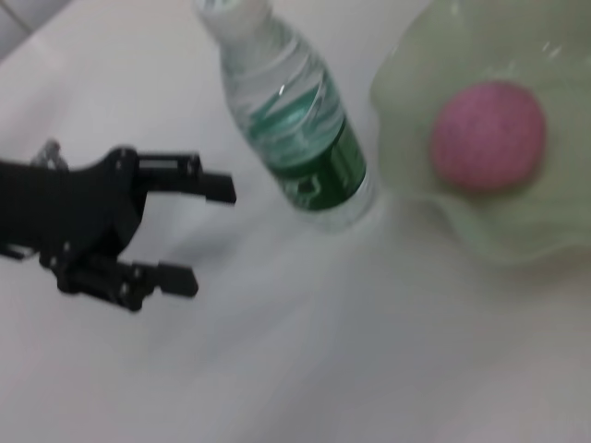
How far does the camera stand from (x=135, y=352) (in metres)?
0.388

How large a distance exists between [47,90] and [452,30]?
0.409 m

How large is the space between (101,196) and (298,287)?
13.9 centimetres

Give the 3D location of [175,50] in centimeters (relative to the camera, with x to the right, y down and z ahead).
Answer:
(-11.8, -16.3, 53.2)

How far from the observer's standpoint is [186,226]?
42.6 centimetres

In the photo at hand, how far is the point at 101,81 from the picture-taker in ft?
1.801

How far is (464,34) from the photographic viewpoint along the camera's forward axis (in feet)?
1.228

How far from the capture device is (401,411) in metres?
0.310

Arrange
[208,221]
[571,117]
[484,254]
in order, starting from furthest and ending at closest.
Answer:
[208,221]
[571,117]
[484,254]

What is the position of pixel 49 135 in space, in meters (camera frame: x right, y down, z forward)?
(-0.239, -0.084, 0.537)

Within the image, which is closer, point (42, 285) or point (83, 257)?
point (83, 257)

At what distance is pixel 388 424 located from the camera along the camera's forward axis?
0.309m

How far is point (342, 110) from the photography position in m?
0.311

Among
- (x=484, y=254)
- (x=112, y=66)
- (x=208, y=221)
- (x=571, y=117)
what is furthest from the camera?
(x=112, y=66)

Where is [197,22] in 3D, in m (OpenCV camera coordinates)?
(-0.100, -0.192, 0.540)

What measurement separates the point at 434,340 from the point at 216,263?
162 mm

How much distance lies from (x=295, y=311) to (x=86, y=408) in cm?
15.8

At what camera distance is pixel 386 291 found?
1.134ft

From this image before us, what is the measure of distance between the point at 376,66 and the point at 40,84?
35.9 cm

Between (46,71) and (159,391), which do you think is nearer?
(159,391)

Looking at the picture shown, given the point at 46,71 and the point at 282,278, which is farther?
the point at 46,71

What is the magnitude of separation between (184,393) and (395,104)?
227mm

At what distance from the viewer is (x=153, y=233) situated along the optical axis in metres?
0.434
